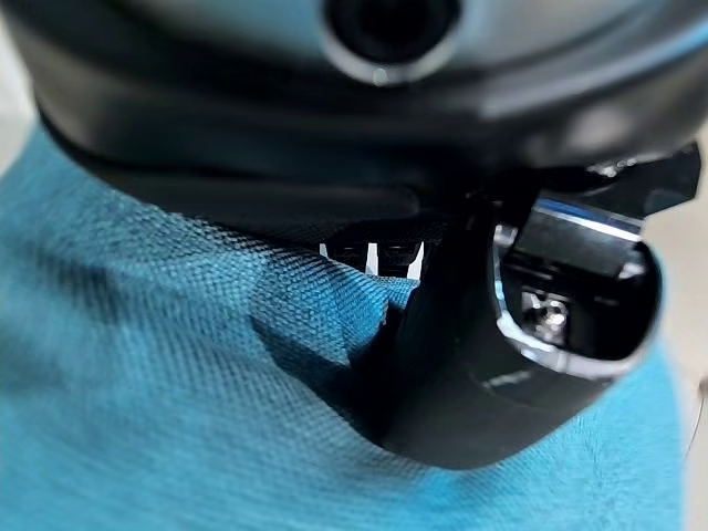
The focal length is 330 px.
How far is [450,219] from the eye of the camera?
0.071 meters

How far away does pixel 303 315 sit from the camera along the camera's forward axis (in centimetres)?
7.9

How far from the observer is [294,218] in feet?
0.250

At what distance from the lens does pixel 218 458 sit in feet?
0.249

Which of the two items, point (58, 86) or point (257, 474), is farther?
point (257, 474)

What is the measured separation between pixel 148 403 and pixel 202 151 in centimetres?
5.8

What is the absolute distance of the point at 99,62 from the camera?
4.8 cm

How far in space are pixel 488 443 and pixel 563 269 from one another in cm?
4.0

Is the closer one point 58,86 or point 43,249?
point 58,86

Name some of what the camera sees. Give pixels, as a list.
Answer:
- blue cloth (166,387)

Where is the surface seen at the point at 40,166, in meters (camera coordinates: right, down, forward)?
(-0.096, -0.033, 0.096)

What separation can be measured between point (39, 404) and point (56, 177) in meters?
0.062

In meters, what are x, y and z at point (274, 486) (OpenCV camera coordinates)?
(-0.022, 0.047, 0.076)

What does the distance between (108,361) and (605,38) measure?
0.358 ft

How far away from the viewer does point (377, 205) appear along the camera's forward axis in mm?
70

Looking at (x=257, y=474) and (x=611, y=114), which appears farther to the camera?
(x=257, y=474)

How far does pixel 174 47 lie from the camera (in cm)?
4.5

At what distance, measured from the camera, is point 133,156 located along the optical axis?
6.3 cm
